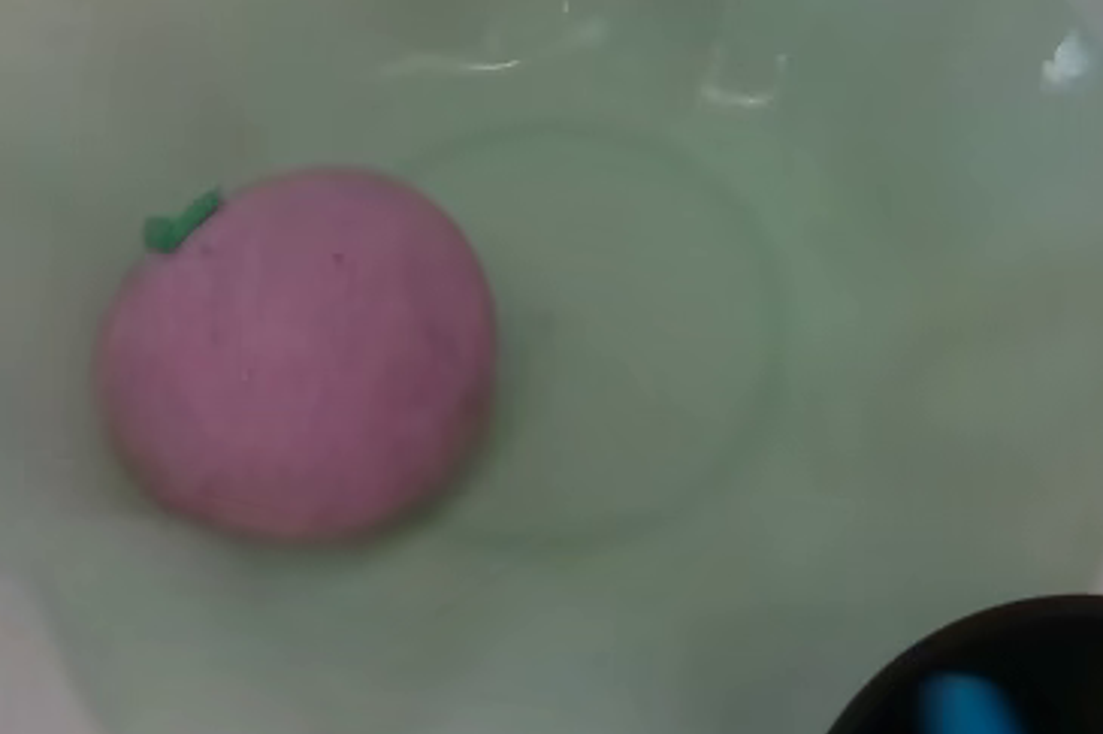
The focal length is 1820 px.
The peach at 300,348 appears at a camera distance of 29.2 cm.
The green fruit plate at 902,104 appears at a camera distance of 36.2 cm.
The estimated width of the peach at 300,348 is 6.5 cm.
